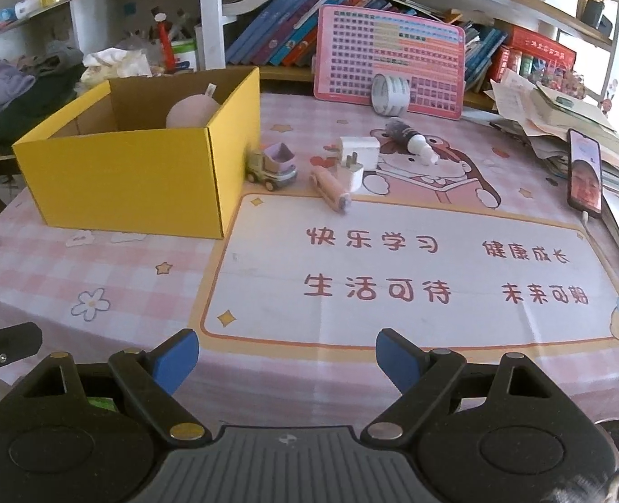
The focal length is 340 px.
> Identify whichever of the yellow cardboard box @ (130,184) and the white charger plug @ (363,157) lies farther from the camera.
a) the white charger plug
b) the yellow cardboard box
a
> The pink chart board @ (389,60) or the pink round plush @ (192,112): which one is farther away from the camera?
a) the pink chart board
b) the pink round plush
a
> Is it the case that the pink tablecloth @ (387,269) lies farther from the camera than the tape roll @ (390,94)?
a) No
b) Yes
a
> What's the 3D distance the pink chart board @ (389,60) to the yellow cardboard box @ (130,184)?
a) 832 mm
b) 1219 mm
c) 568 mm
c
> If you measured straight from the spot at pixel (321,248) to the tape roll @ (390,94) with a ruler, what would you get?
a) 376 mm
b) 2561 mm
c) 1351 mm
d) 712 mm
a
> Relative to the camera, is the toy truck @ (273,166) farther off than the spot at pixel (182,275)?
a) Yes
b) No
a
